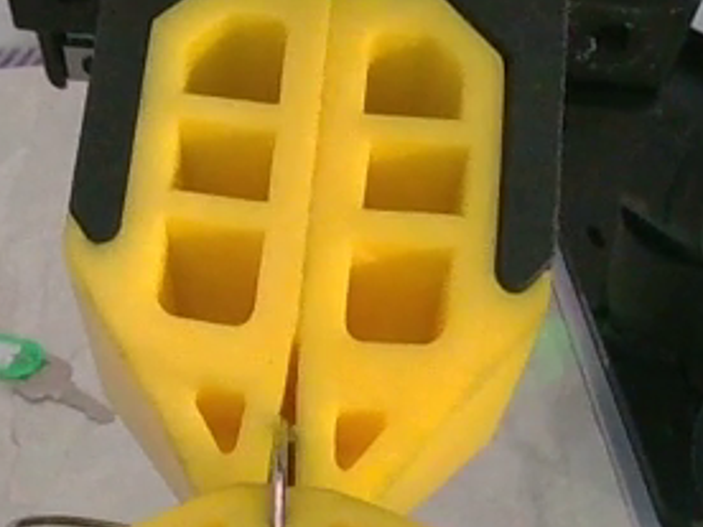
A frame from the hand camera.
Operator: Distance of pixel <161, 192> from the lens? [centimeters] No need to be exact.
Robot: Somewhere near 10 cm.
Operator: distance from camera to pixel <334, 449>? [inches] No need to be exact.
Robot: 4 in, roughly.
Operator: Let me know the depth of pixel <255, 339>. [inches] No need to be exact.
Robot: Around 4 in.
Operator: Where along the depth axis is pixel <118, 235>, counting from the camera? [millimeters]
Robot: Roughly 101 mm.
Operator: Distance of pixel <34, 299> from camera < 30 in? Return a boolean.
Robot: True
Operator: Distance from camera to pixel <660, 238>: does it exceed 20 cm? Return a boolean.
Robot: True
